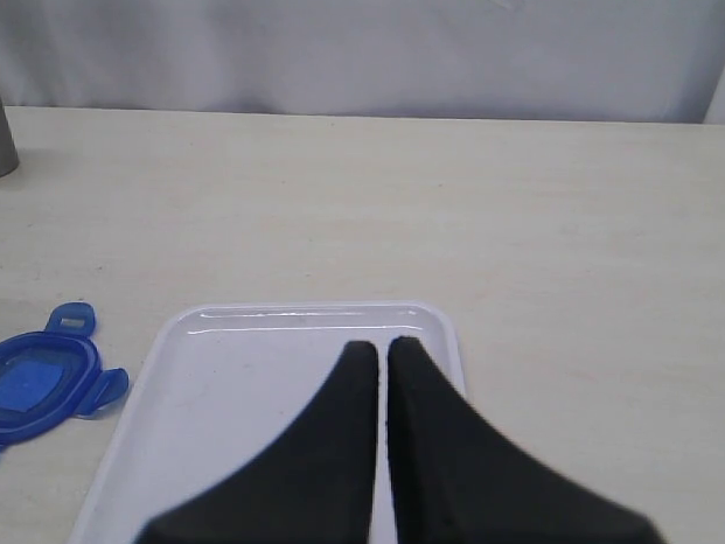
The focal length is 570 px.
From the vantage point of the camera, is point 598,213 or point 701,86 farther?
point 701,86

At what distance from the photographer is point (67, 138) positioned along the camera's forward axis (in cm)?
65.7

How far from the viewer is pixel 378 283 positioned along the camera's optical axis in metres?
0.441

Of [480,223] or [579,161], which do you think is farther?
[579,161]

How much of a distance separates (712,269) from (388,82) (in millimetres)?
404

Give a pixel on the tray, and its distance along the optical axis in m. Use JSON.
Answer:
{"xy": [258, 375], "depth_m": 0.371}

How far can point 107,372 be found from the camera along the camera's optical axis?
1.209 ft

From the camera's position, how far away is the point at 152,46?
0.680m

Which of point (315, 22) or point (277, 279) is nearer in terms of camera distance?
point (277, 279)

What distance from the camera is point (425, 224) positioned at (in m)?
0.503

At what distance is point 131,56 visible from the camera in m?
0.691

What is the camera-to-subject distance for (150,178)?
580 mm

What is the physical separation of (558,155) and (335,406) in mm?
575

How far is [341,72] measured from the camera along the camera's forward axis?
681mm

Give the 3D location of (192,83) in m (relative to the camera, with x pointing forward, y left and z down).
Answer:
(0.705, 0.211, -0.233)

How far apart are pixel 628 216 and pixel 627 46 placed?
24.2 cm

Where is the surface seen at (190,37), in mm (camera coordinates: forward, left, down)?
(671, 202, -276)

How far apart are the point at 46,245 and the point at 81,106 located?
328 mm
